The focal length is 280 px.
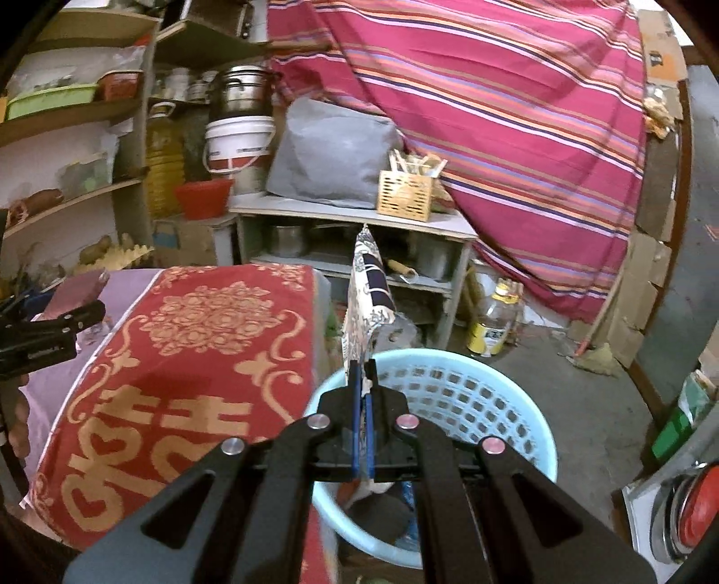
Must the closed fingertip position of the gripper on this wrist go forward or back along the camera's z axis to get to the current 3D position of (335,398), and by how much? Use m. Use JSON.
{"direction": "back", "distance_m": 0.036}

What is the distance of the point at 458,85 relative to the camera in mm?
792

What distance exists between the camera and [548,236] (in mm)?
973

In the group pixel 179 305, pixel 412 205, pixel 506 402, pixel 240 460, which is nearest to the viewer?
pixel 240 460

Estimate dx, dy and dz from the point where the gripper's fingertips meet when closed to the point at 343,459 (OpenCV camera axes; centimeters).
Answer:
(-0.6, 1.0, -6.2)

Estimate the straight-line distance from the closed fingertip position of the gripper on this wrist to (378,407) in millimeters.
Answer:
39

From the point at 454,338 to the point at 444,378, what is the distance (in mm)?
867

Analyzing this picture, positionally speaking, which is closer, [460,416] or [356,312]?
[356,312]

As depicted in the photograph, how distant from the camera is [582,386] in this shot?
896 millimetres

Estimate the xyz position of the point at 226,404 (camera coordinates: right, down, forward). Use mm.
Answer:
(-141, 114, 248)

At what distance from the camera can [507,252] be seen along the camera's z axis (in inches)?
41.78

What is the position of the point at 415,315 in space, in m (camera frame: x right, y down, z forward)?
(0.209, 0.079, 1.046)

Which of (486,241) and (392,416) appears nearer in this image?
(392,416)

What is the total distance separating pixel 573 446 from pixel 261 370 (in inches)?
40.71

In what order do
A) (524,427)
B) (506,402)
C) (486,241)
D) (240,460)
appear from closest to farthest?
1. (240,460)
2. (524,427)
3. (506,402)
4. (486,241)

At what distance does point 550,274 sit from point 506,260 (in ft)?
0.77

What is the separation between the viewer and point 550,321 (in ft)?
4.09

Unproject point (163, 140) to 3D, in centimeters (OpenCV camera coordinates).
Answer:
(-77.0, -60.3, 74.7)

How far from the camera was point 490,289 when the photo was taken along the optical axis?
3.822ft

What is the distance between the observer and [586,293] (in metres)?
1.07

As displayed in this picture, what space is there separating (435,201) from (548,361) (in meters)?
0.92

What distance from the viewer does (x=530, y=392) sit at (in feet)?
2.94

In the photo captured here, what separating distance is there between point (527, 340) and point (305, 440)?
1.42 m

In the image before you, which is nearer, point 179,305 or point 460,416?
point 460,416

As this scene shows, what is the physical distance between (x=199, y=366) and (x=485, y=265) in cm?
117.1

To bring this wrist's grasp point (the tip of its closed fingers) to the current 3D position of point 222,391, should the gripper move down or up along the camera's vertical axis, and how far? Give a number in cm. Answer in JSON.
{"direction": "down", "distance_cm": 6.9}

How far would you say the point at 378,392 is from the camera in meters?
0.10
